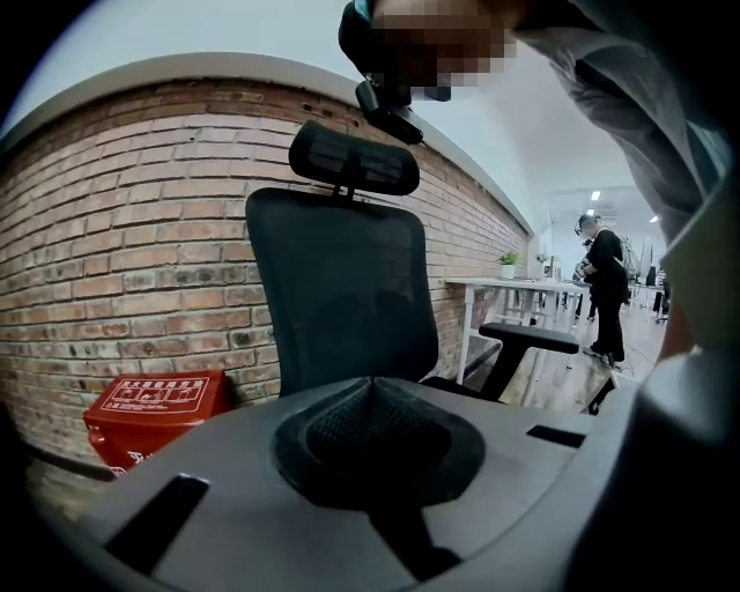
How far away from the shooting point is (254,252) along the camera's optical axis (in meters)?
0.336

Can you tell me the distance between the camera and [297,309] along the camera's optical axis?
36.3 centimetres

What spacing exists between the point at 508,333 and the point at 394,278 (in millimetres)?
352

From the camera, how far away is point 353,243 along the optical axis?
1.462 feet

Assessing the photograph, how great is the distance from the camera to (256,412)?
0.060 meters

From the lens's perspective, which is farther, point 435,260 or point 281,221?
point 435,260

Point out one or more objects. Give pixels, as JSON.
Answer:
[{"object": "person", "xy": [602, 285]}, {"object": "mesh backrest", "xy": [341, 289]}]

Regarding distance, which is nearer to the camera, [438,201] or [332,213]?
[332,213]

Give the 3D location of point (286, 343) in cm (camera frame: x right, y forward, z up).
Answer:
(-18.8, 33.7, -11.3)

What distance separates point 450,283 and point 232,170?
1.084 meters

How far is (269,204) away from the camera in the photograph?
35.0 centimetres

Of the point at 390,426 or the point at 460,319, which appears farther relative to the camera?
the point at 460,319

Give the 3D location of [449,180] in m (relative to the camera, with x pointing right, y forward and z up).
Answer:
(0.430, 0.857, 0.635)

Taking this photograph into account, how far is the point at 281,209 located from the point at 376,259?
27.3cm

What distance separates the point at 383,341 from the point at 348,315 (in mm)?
126

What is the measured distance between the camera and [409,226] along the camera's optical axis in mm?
545

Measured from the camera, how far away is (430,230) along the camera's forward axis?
2.660 feet

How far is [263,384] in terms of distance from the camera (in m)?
0.473
